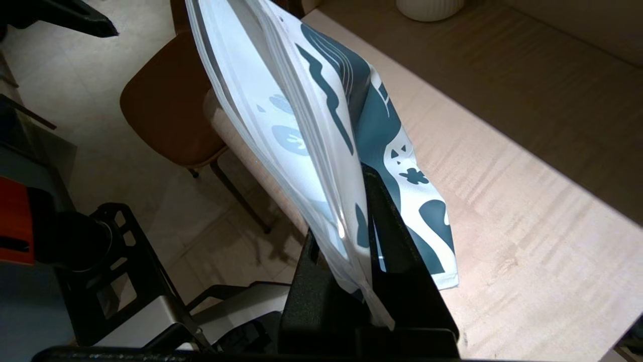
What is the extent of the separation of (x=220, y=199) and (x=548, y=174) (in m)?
1.183

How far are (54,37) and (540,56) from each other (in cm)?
278.1

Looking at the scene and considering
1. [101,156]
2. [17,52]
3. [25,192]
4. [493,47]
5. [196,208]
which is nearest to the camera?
[493,47]

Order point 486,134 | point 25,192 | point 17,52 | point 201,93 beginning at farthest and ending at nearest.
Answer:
1. point 17,52
2. point 201,93
3. point 25,192
4. point 486,134

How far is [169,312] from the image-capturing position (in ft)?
1.608

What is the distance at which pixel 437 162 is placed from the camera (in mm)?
322

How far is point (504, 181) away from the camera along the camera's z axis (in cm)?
30.2

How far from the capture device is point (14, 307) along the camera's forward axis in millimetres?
872

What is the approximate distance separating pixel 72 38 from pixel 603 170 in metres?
2.714

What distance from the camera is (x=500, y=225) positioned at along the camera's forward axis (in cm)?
28.6

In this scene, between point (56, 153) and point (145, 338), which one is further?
point (56, 153)

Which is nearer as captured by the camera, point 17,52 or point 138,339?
point 138,339

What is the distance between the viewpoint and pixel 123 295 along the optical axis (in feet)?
1.754

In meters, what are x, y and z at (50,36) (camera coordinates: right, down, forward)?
(-1.821, -0.946, 2.087)

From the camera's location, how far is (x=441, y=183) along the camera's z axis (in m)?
0.311

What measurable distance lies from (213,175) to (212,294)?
0.607 m

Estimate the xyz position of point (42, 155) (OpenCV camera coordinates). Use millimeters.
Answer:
(-1396, -124, 1550)

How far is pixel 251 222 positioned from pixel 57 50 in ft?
6.217

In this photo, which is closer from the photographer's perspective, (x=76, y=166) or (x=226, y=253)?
(x=226, y=253)

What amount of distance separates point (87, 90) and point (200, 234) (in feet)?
3.996

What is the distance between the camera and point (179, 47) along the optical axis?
954mm

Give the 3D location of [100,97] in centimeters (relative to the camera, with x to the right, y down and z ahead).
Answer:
(-122.6, -45.0, 171.6)

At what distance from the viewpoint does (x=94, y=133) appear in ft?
5.274
